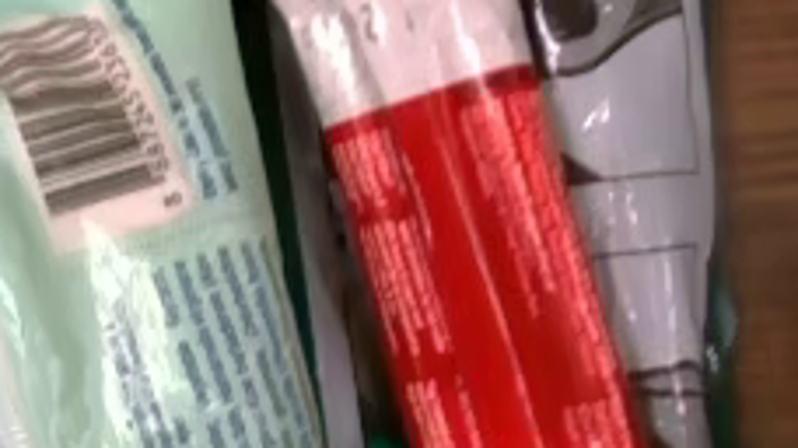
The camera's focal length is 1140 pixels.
Question: Figure out the length of the barcode at pixel (89, 134). Tell me briefly.
Answer: It measures roughly 0.021 m.

Question: How far from the camera would you say the barcode at pixel (89, 134) is? Tell me briefly.
Answer: Around 0.123 m.

Question: For my lab report, what is the width of the barcode at pixel (89, 134)? Tell me briefly.
Answer: Maybe 0.014 m.

